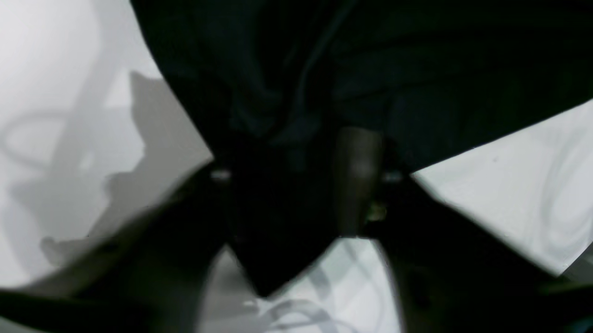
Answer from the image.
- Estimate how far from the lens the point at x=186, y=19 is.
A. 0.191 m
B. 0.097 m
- B
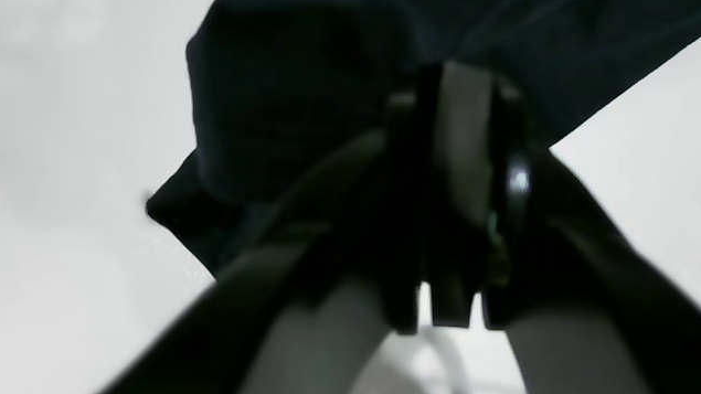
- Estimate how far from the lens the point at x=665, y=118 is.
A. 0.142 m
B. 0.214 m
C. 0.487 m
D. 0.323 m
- D
